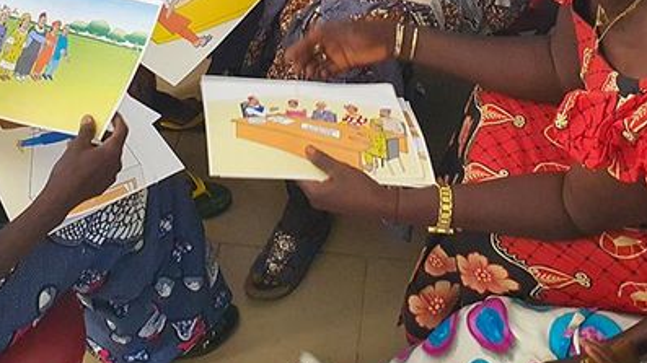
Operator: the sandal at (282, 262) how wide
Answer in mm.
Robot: approx. 91 mm
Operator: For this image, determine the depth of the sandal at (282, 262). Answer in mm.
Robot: approx. 2523 mm
